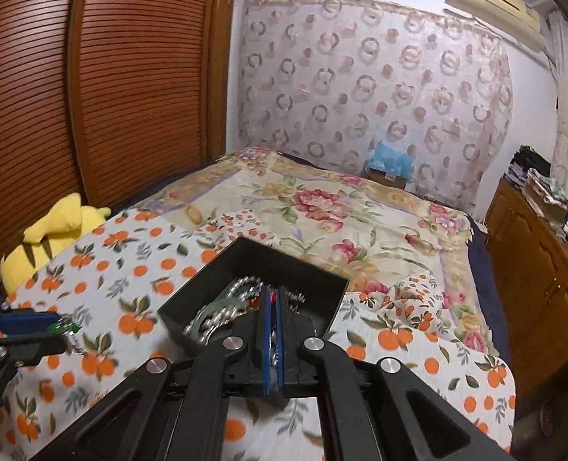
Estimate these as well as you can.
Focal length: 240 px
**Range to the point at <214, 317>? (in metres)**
It's 0.226 metres away.

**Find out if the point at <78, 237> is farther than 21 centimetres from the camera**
Yes

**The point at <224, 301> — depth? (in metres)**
That's 0.235 metres.

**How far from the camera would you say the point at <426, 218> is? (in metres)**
It's 1.060 metres away.

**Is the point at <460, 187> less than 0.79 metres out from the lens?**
No

